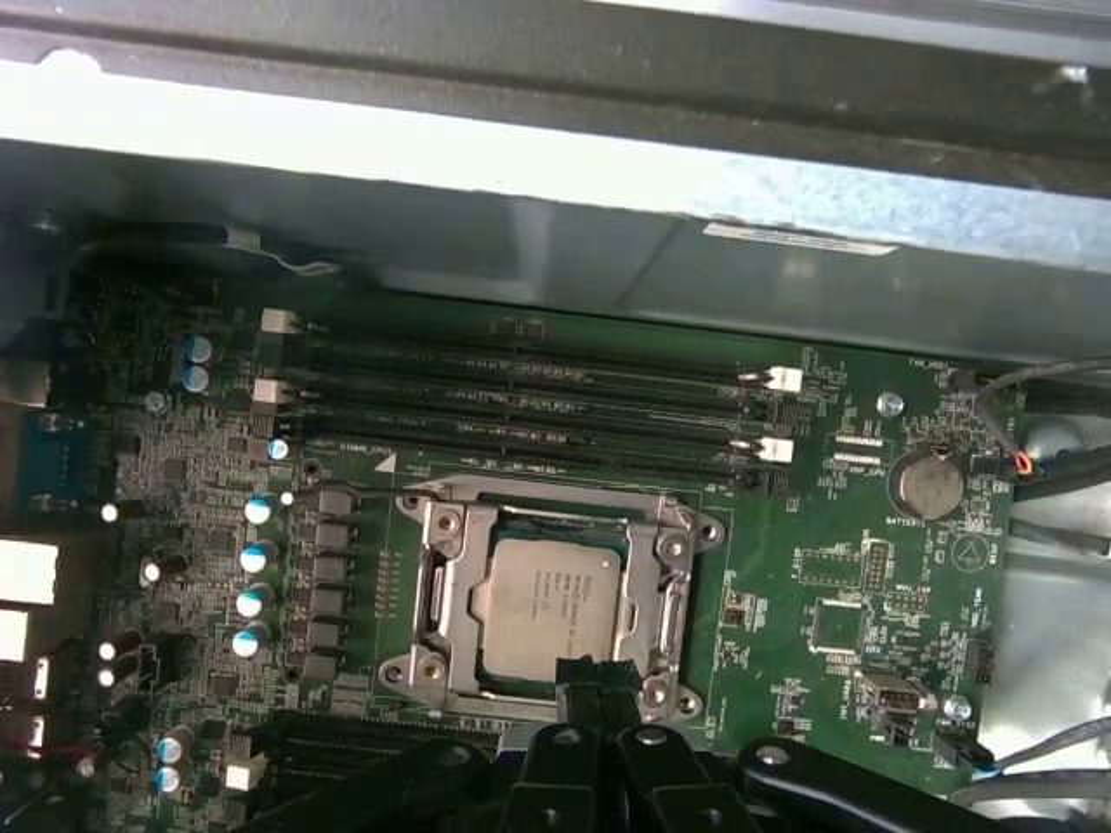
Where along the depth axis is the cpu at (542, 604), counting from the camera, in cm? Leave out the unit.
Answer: 21.2
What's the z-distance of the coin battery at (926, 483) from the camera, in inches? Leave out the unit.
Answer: 8.4
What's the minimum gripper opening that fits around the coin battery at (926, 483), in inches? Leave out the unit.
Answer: 0.8
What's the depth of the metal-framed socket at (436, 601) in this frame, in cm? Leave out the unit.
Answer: 21.4
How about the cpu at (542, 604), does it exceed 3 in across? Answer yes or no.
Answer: no
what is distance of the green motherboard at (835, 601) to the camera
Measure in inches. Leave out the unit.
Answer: 8.7
